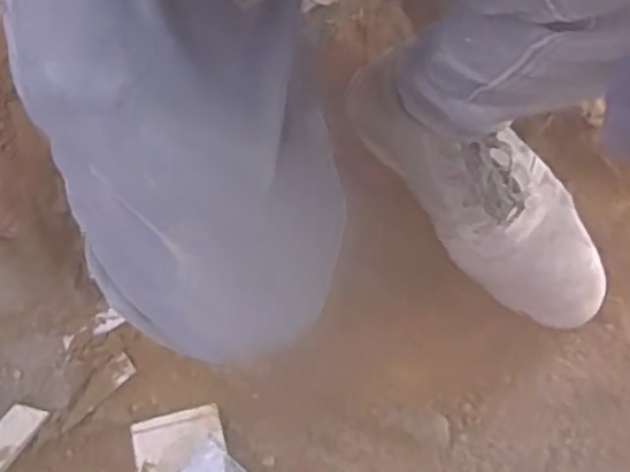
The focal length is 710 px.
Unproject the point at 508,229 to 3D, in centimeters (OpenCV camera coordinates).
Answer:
(15.8, -0.9, 62.3)

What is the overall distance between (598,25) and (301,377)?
451 mm

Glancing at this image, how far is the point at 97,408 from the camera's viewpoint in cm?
62.8

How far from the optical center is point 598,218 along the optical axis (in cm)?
69.1

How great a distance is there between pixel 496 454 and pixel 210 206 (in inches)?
14.74

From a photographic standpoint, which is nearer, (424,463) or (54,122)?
(54,122)

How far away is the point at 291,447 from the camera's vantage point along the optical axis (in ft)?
2.064

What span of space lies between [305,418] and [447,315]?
159 mm

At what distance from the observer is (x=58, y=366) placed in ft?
2.088

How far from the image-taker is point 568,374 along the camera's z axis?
63.6 centimetres

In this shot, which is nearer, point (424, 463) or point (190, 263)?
point (190, 263)

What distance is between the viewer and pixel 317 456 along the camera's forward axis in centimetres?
62.4

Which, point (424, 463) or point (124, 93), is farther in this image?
point (424, 463)

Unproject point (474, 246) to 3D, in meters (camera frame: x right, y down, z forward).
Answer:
(0.131, 0.006, 0.628)

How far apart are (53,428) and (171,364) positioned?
0.115 meters

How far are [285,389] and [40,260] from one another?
10.21 inches

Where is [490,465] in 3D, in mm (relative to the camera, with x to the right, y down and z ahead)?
(137, 183, 623)

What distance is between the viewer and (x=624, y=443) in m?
0.644

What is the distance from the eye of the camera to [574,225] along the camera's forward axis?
2.094 ft

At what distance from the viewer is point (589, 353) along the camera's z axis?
64.5 centimetres

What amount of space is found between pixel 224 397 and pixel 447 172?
282 mm
